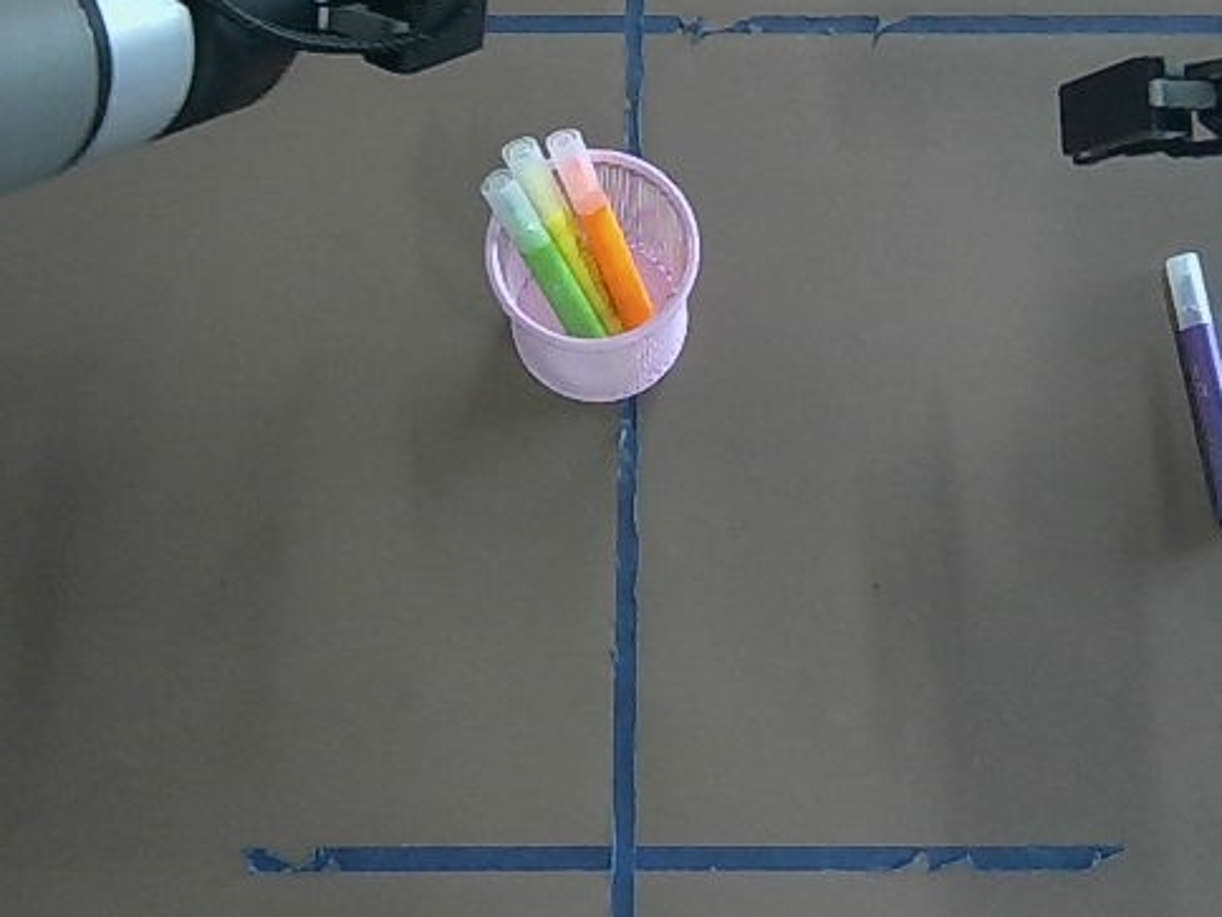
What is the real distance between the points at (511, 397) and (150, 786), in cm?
23.1
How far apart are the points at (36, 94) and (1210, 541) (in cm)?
56.7
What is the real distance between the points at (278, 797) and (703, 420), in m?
0.25
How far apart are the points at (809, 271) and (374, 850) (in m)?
0.33
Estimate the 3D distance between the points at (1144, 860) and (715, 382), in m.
0.28
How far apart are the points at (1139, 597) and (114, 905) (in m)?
0.47
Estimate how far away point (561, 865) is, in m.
0.76
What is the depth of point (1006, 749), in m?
0.78
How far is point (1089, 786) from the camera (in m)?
0.77
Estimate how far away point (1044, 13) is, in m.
0.90
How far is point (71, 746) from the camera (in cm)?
76.9
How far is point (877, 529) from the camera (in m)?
0.81
